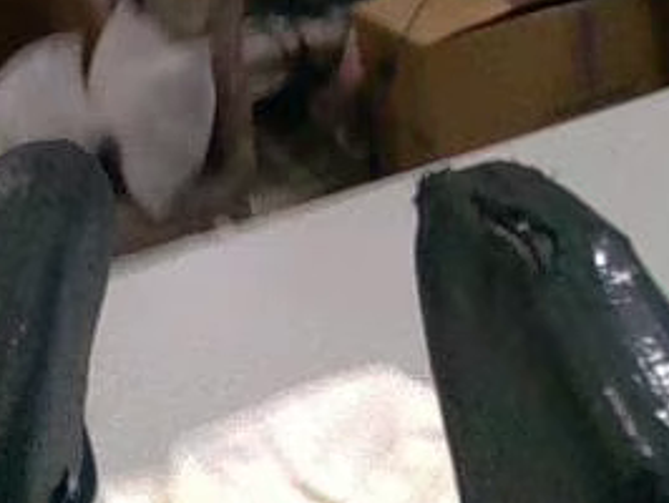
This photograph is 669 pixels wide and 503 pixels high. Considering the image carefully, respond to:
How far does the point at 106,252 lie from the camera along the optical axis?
0.085 m

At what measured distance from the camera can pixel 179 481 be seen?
0.462 meters

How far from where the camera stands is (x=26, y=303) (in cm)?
6.9

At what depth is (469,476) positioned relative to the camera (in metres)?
0.091

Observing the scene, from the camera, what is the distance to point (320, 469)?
46.4 centimetres

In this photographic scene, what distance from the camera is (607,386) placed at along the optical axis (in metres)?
0.071

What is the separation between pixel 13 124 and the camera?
1.362m

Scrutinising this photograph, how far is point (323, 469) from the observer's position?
46.4 centimetres

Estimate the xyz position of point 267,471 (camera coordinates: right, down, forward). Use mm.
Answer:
(-30, 95, 467)

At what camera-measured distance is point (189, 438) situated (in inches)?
19.54
